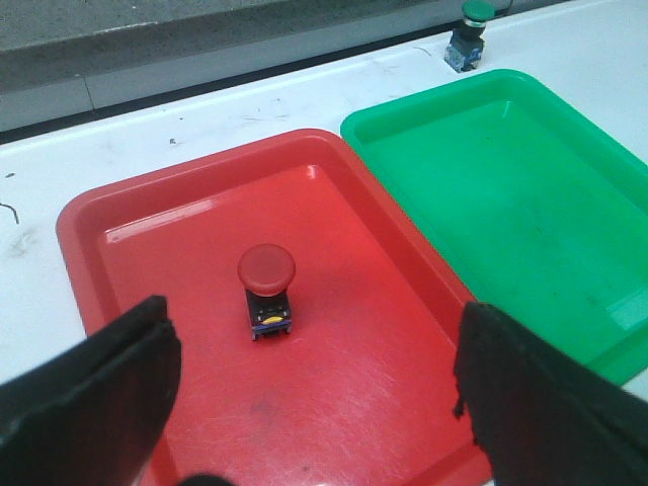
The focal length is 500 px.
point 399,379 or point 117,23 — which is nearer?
point 399,379

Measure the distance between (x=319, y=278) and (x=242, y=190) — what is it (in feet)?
0.390

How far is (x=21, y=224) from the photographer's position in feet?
1.387

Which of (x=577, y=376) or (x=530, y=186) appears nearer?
(x=577, y=376)

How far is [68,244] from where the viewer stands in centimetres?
38.0

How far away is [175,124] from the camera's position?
0.521 metres

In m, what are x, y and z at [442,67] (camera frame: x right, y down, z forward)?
(0.149, -0.194, 0.630)

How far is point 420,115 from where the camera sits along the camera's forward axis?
545 millimetres

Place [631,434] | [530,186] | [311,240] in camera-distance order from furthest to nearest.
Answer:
[530,186]
[311,240]
[631,434]

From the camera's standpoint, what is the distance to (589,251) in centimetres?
45.6

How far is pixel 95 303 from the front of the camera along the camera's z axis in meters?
0.352

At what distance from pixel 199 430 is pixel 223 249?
5.77 inches

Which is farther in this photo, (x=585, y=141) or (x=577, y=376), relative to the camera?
(x=585, y=141)

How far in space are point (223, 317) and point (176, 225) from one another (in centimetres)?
10.2

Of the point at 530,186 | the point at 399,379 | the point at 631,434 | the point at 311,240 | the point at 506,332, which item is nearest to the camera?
the point at 631,434

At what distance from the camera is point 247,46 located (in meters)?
0.541

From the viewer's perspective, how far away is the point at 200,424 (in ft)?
1.086

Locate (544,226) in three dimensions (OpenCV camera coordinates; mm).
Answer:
(207, 5, 471)

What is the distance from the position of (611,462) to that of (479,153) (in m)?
0.493

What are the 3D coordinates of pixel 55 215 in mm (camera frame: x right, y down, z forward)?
(-233, -5, 432)

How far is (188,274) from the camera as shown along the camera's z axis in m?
0.403

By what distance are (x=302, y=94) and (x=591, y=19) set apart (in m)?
0.472

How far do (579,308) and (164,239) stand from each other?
1.156 ft
